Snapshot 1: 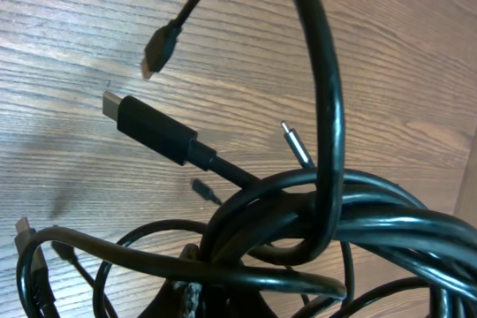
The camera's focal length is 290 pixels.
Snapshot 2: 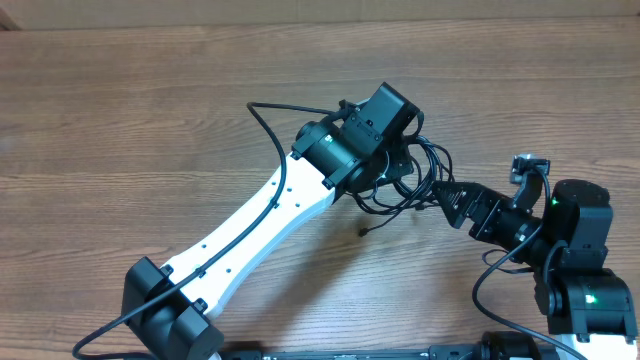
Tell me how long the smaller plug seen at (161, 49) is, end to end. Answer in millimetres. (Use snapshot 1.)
about 62 millimetres

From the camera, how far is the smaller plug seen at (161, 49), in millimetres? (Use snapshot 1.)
about 271 millimetres

